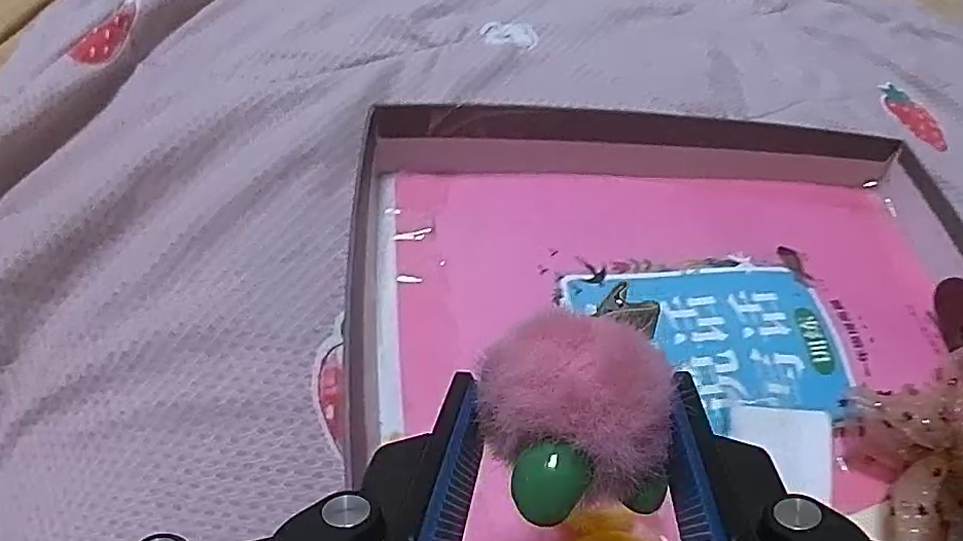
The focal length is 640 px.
How wide is the green bead at <548, 474> from the gripper's point of view in cm? Just the number.
1.2
The green bead at <548, 474> is how far from the purple blanket at <85, 334> in cm? Just the number.
20.1
Let me know the depth of the green bead at <548, 474>. (Unit: cm) Just the number.
9.7
